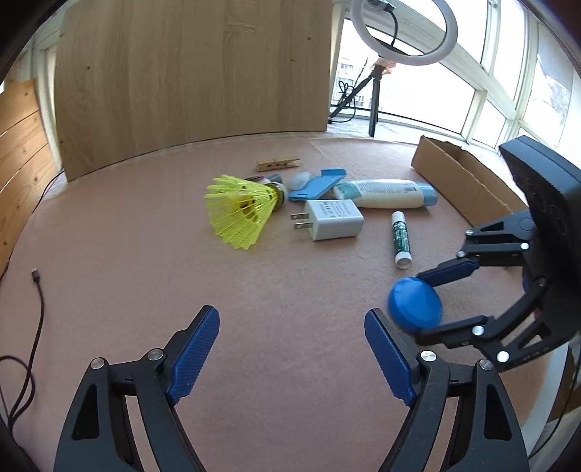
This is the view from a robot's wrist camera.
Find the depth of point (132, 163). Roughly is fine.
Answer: About 28 centimeters from the camera.
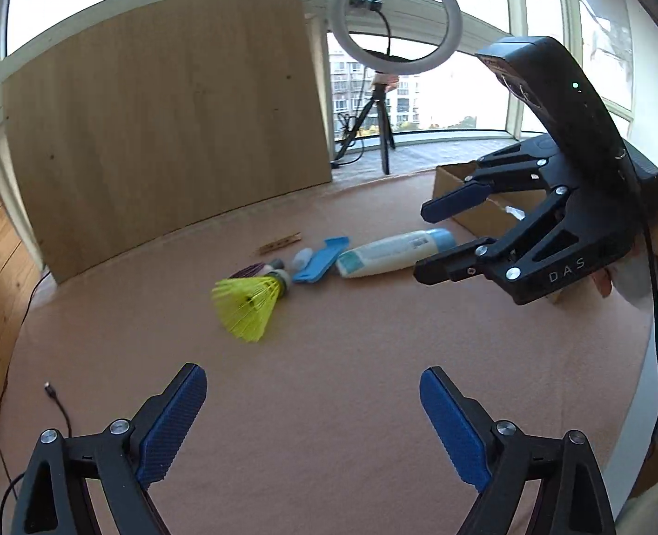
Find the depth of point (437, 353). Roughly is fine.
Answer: About 24 centimeters from the camera.
